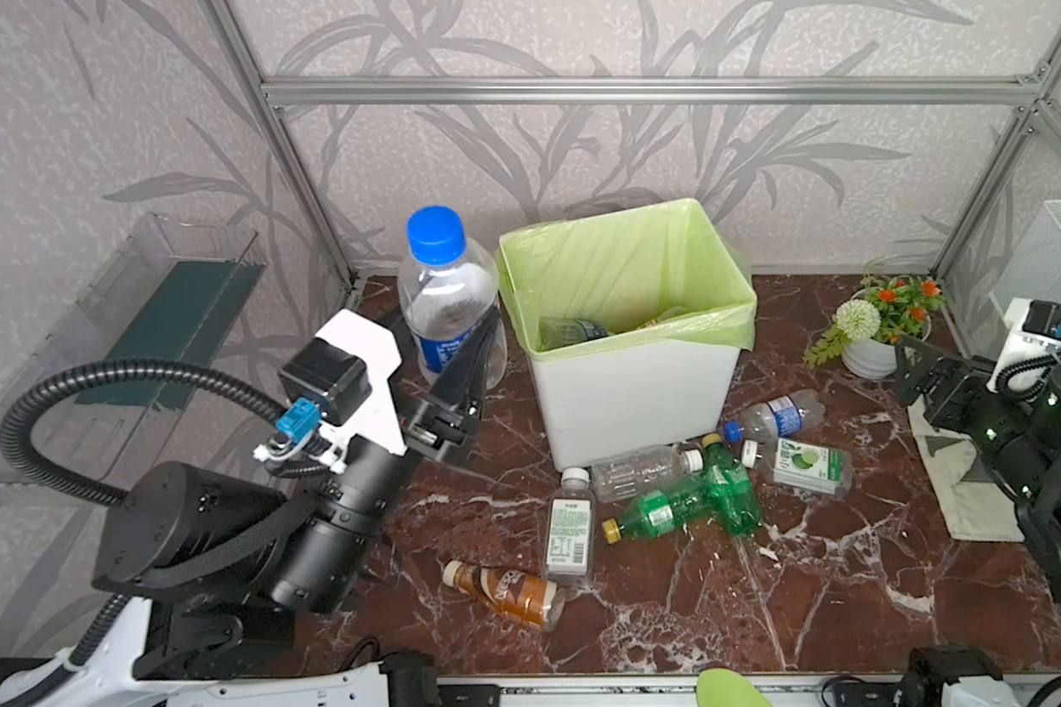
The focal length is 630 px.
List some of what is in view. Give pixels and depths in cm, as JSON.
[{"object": "brown tea bottle lying", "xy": [539, 601], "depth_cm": 78.6}, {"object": "green plastic soda bottle", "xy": [723, 497], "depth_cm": 89.3}, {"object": "clear bottle white cap", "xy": [616, 481], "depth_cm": 90.1}, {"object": "aluminium frame crossbar", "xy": [277, 91], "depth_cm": 96.1}]
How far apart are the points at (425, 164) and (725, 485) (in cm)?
73.6
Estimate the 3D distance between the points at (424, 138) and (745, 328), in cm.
64.4
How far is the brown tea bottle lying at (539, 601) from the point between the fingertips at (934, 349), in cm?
55.6
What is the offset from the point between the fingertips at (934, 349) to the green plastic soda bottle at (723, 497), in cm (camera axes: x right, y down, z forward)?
-19.3, 21.8, 21.3
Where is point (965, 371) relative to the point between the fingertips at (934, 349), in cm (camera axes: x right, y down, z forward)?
-2.5, 1.7, -10.5
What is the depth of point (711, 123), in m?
1.045
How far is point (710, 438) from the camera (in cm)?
99.4
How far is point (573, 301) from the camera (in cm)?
97.9
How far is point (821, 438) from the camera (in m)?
1.007
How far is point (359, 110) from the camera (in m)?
1.014
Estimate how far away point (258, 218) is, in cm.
100.2
